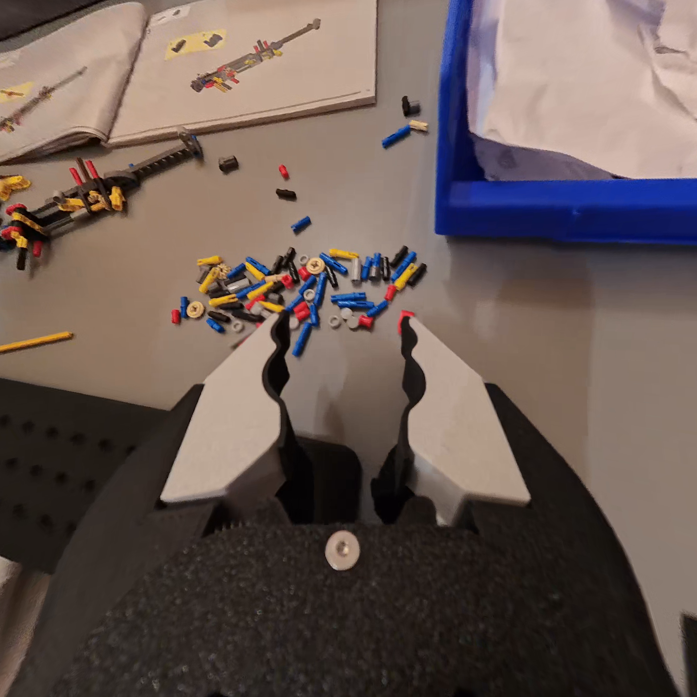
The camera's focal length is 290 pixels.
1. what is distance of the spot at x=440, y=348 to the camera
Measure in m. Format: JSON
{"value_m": 0.108}
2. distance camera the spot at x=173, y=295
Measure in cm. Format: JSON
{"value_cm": 22.8}
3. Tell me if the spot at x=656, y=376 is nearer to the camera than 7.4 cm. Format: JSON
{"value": false}
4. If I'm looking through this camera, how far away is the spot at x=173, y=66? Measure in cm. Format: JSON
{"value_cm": 30.3}
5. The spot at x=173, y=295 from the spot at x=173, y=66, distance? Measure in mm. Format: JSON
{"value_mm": 266}
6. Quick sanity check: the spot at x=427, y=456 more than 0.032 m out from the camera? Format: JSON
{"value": true}
